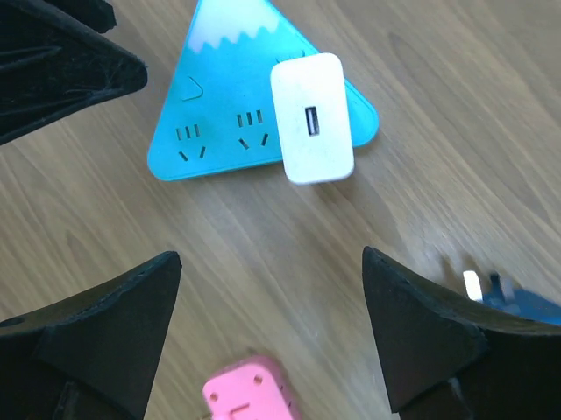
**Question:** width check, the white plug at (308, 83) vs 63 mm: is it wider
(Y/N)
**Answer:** N.

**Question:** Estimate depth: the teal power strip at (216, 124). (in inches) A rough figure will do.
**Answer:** 8 in.

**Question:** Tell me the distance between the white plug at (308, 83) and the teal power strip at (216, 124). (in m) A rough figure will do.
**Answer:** 0.09 m.

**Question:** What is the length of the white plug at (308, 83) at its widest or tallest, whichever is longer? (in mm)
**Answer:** 53 mm.

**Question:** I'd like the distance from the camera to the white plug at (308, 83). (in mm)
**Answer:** 146 mm.

